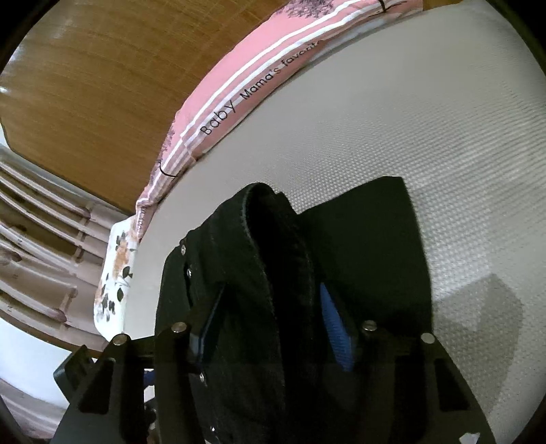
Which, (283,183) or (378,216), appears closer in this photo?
(378,216)

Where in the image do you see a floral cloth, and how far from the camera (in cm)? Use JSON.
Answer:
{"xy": [115, 273], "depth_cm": 71.9}

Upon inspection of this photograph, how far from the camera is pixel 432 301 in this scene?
8.1 centimetres

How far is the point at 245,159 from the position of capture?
0.933ft

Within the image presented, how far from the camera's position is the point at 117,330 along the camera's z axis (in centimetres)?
59.8

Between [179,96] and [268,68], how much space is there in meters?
0.367

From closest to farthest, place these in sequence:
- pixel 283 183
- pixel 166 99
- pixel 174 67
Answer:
pixel 283 183 → pixel 174 67 → pixel 166 99

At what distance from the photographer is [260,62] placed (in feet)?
0.839

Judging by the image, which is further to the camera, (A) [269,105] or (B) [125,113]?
(B) [125,113]

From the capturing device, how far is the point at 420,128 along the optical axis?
11.3cm

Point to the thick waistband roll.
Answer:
[273,273]

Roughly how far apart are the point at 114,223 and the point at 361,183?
136.2 centimetres

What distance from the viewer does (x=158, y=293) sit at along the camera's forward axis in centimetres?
37.6

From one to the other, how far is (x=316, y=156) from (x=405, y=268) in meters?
0.130

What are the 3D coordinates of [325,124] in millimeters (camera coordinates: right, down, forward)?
(55, -110, 190)

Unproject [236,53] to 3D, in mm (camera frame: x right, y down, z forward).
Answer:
(-64, -323, 277)

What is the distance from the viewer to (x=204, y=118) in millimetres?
352

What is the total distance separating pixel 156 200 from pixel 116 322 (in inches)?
20.32

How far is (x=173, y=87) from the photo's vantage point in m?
0.444
